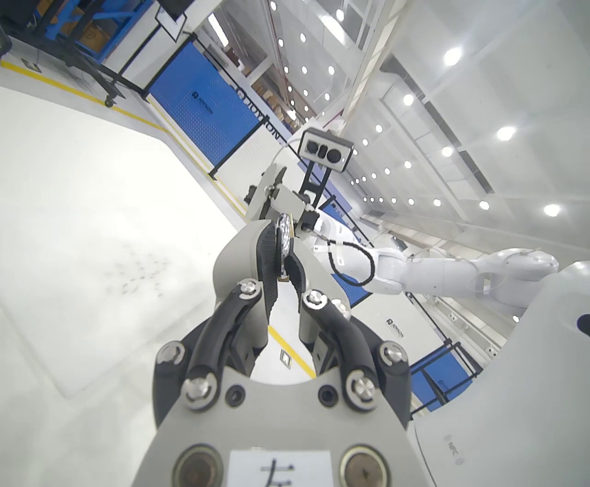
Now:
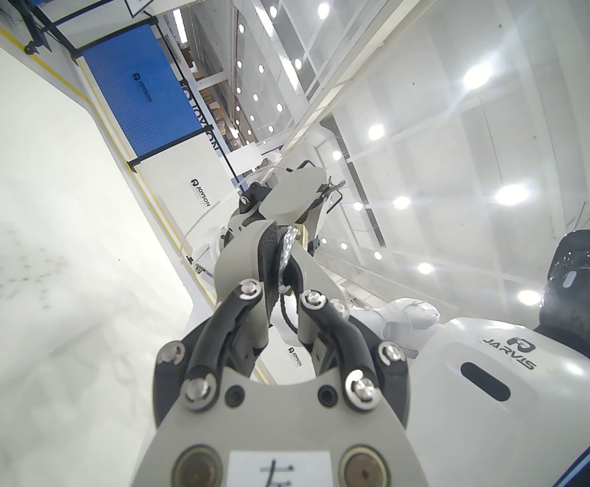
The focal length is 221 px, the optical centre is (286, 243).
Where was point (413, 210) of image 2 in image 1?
[523, 139]
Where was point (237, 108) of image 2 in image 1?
[289, 88]
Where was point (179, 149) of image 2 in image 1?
[245, 148]
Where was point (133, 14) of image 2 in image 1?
[175, 38]
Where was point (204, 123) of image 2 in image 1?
[261, 116]
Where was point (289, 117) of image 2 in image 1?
[344, 77]
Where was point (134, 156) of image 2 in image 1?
[212, 166]
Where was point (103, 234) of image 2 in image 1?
[193, 236]
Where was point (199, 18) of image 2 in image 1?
[232, 14]
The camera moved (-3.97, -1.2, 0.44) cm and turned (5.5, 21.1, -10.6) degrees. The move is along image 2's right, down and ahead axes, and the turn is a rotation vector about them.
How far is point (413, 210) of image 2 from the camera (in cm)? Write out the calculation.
Match in image 1: (523, 139)
Lens distortion: too large to triangulate
Depth ≈ 519.4 cm
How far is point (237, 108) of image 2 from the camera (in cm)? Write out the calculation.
Match in image 1: (289, 88)
Lens distortion: small
With the camera's turn undone = (289, 88) rotated by (-5.5, -21.1, 10.6) degrees = (234, 108)
Parallax in x = 234 - 237 = -3 px, too small to triangulate
Depth ≈ 761.4 cm
